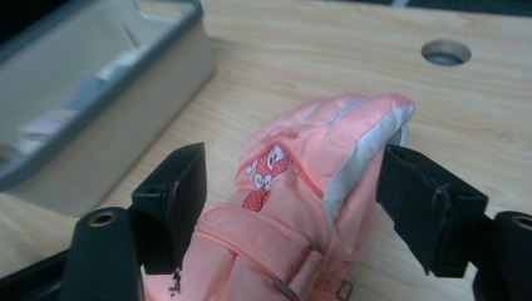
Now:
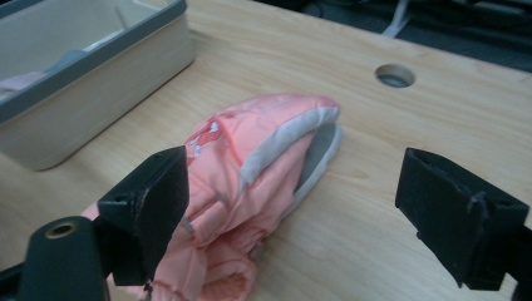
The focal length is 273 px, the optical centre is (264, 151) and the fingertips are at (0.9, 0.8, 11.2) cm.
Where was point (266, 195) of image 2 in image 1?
[358, 226]
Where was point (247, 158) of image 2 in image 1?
[329, 186]
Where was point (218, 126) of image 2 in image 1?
[283, 150]
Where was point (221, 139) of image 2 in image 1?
[290, 167]
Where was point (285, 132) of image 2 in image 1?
[366, 147]
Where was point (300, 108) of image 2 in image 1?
[375, 114]
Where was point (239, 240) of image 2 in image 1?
[326, 278]
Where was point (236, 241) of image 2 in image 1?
[323, 280]
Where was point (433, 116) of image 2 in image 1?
[504, 92]
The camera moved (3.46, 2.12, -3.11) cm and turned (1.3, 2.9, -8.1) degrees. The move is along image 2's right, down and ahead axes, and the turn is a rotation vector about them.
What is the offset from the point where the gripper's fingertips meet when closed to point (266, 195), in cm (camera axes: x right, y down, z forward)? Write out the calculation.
In image 1: (358, 226)
Lens distortion: small
Corrected for the turn = (358, 226) rotated by (-1.3, -2.9, 8.1) degrees = (332, 243)
Parallax in x = 332 - 266 = 66 px
Pixels from centre = 332 - 264 = 68 px
Depth = (focal length * move right - pixels from centre * move ahead) / parallax = (273 * 3.46 - 68 * (-3.11)) / 66 = (944.58 - (-211.48)) / 66 = 1156.06 / 66 = 17.5 cm
Right of the camera = (x - centre x) * depth / focal length = (266 - 264) * 17.5 / 273 = 0.1 cm
Down from the camera = (y - centre y) * depth / focal length = (195 - 151) * 17.5 / 273 = 2.8 cm
From the fingertips = (right, down, depth) - fingertips = (0.1, 2.8, 17.5) - (0.9, 0.8, 11.2) = (-0.8, 2.0, 6.3) cm
Is that point where the fingertips would close? no
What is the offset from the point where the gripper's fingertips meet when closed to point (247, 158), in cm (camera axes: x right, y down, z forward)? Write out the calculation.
In image 1: (329, 186)
Lens distortion: small
Corrected for the turn = (329, 186) rotated by (-1.3, -2.9, 8.1) degrees = (309, 200)
Parallax in x = 309 - 247 = 62 px
Pixels from centre = 309 - 264 = 45 px
Depth = (focal length * move right - pixels from centre * move ahead) / parallax = (273 * 3.46 - 45 * (-3.11)) / 62 = (944.58 - (-139.95)) / 62 = 1084.53 / 62 = 17.5 cm
Right of the camera = (x - centre x) * depth / focal length = (247 - 264) * 17.5 / 273 = -1.1 cm
Down from the camera = (y - centre y) * depth / focal length = (158 - 151) * 17.5 / 273 = 0.4 cm
From the fingertips = (right, down, depth) - fingertips = (-1.1, 0.4, 17.5) - (0.9, 0.8, 11.2) = (-2.0, -0.4, 6.3) cm
Is that point where the fingertips would close? no
